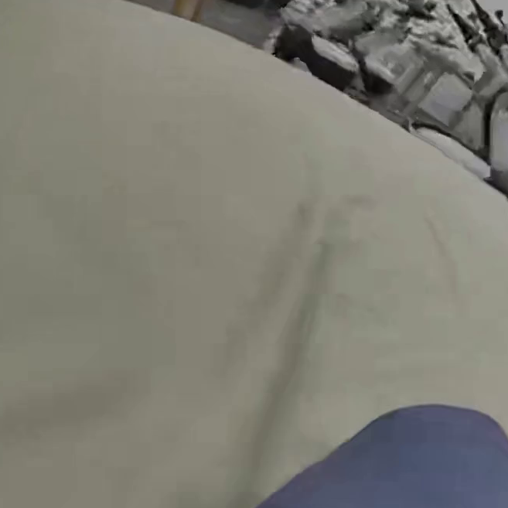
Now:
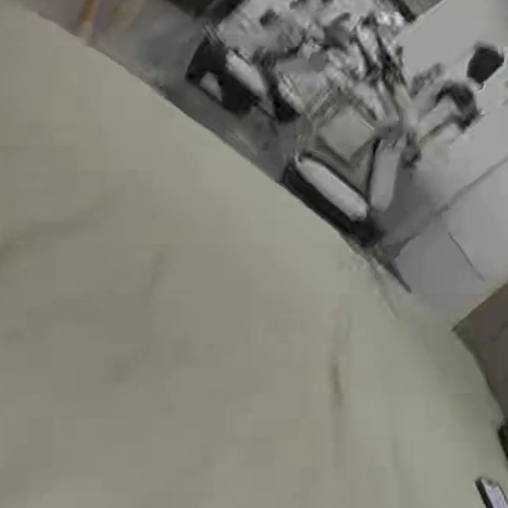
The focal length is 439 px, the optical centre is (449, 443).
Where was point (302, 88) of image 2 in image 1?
[389, 60]
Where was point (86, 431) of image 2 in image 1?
[499, 404]
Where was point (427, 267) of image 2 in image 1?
out of view
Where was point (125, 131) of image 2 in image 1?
[322, 110]
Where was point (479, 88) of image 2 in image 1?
out of view
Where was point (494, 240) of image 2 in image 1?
out of view
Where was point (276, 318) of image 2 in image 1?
out of view
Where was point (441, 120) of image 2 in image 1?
out of view
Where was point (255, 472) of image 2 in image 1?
out of view
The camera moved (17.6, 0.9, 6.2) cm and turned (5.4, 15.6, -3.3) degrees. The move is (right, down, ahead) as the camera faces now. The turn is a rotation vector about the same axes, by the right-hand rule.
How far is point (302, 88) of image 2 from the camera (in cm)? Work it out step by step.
Same point in image 1: (389, 60)
Lens distortion: too large to triangulate
Depth ~ 341.2 cm
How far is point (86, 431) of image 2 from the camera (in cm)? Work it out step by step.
Same point in image 1: (499, 404)
Lens distortion: too large to triangulate
Depth ~ 20.7 cm
